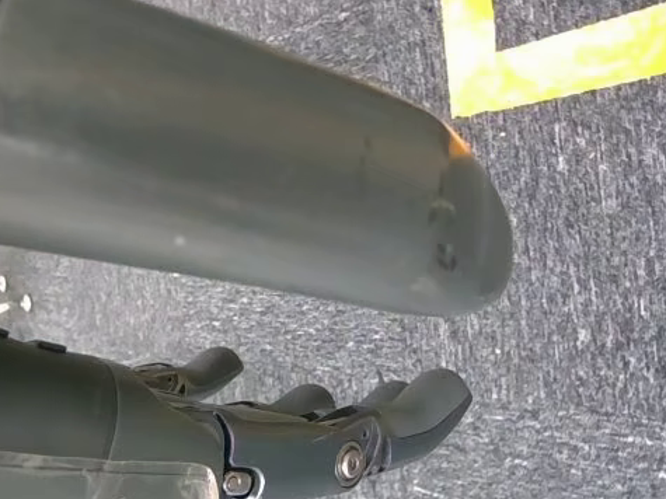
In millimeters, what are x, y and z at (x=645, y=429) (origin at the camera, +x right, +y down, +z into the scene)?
(333, 192, 662)

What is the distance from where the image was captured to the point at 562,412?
2.376 feet

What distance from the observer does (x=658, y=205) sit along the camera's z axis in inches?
24.92

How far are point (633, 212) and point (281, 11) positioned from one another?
2.125ft

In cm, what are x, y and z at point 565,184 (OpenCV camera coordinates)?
(26.4, -7.4, 69.8)

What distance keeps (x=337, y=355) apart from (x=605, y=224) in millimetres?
469

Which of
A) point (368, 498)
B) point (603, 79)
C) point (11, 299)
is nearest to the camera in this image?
point (603, 79)

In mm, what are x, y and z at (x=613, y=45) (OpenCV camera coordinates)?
(297, -217, 650)

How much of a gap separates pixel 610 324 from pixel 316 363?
488 mm

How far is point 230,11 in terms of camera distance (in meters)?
1.099

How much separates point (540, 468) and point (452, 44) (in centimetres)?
54.3

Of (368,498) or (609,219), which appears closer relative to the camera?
(609,219)

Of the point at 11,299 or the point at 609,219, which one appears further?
the point at 11,299

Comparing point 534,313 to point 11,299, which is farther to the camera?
point 11,299

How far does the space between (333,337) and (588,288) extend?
0.423 meters

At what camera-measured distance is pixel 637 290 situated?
0.654m

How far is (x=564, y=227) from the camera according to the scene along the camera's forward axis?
0.702 metres

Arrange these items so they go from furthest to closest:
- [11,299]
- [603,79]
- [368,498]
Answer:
[11,299]
[368,498]
[603,79]

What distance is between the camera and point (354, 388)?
3.155ft

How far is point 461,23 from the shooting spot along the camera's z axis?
0.772m

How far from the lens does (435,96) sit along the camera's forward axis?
0.809 metres

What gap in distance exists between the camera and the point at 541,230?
2.369 feet

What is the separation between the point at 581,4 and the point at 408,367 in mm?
514
